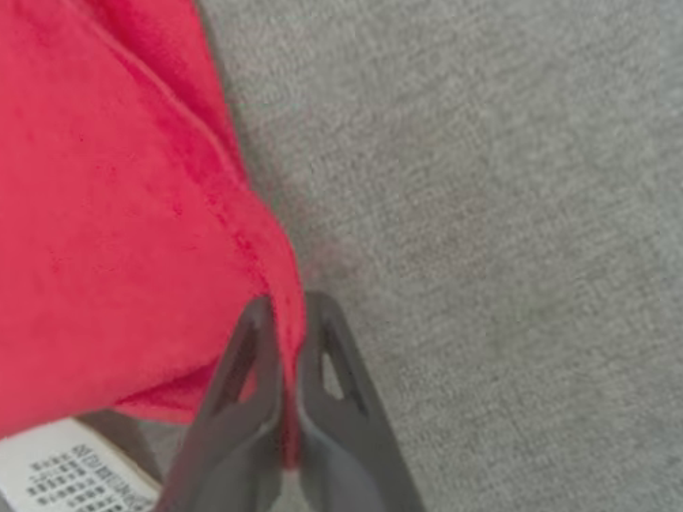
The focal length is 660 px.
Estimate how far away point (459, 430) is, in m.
0.116
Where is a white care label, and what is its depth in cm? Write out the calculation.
Location: (65, 481)
Endpoints: (8, 506), (145, 447)
Size in the image = sqrt((145 - 8)^2 + (506 - 447)^2) = 149 px
Physical size: about 2.9 cm
Depth = focal length * physical size / size in the image = 660 * 2.9 / 149 = 12.8 cm
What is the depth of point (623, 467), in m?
0.111
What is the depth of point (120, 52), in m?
0.126
